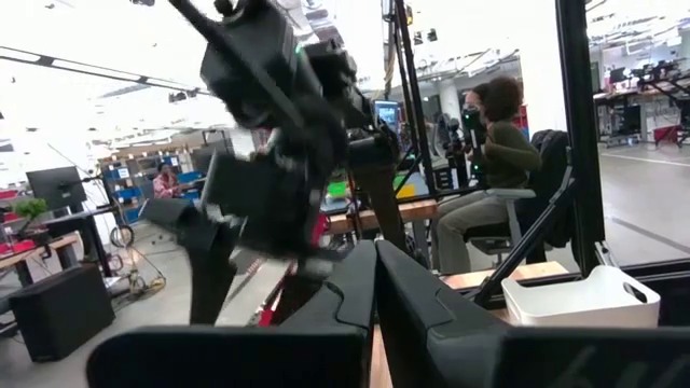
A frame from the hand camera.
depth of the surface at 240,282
349.4 cm

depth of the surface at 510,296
60.7 cm

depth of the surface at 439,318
6.0 cm

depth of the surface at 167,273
414.9 cm

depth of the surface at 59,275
281.8 cm

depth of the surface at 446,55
429.7 cm

